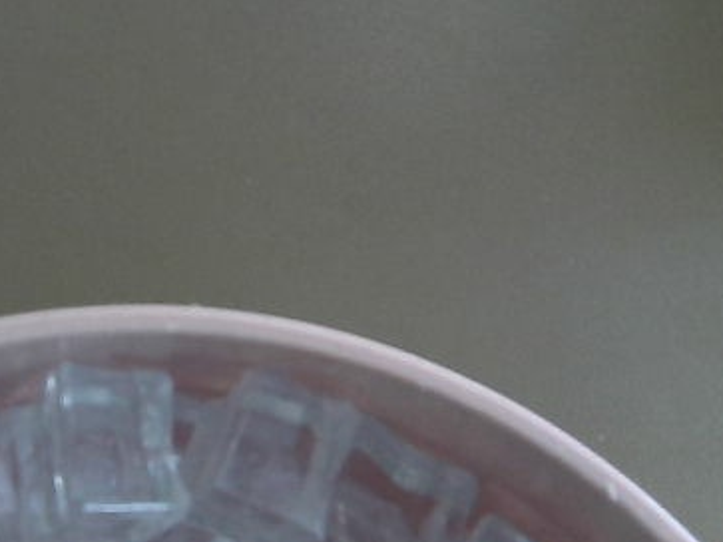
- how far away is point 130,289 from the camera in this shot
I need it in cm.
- about 21 centimetres
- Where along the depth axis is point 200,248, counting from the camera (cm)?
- about 22 centimetres
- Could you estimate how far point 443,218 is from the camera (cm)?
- about 23 centimetres
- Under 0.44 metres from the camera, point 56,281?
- yes
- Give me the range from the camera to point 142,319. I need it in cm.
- about 12 centimetres
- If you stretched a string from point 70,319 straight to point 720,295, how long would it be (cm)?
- about 17 centimetres
